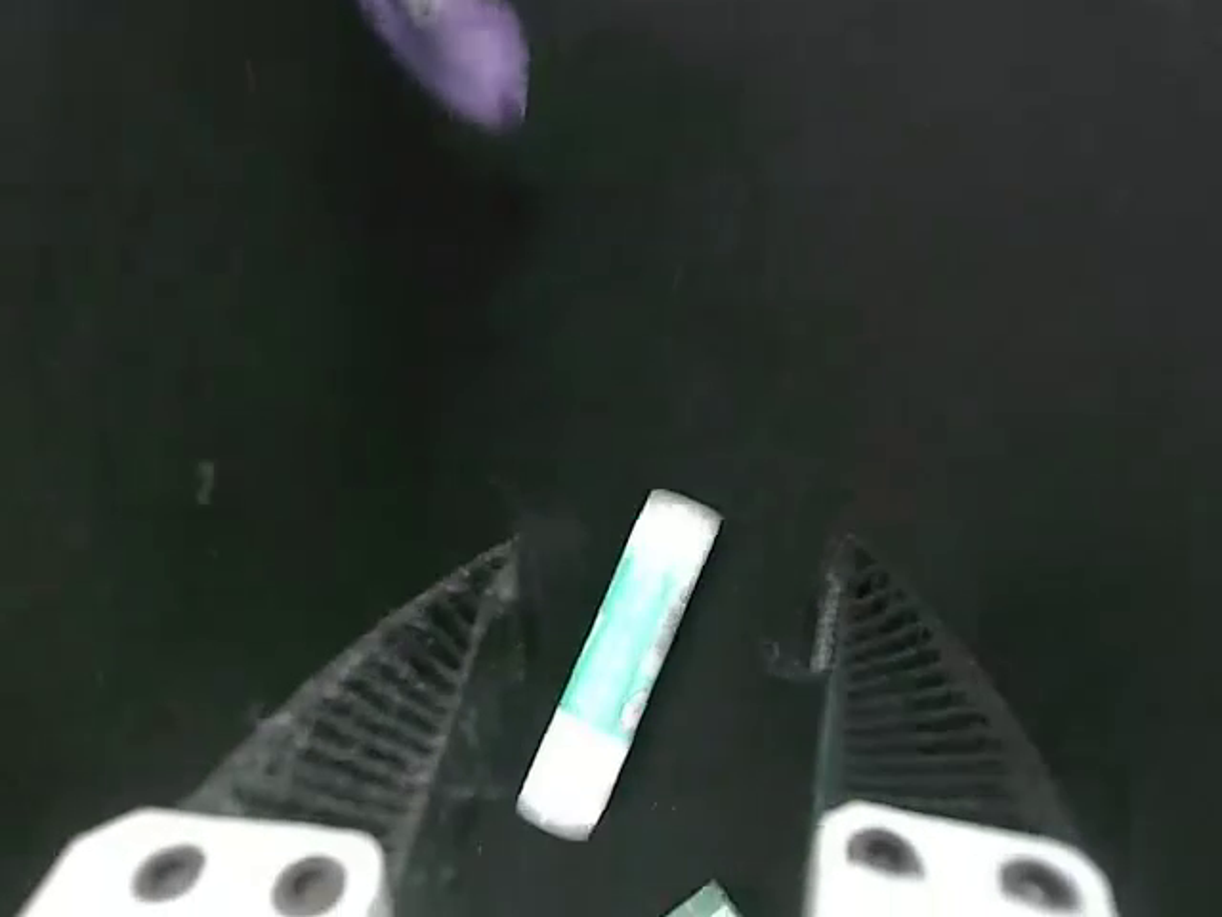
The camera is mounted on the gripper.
Could you tell me how long the green-and-white stick is in the real world? [centimetres] Digits only. 9.2
Before I do anything, I need to know how wide the green-and-white stick is. [centimetres] Digits only. 2.1
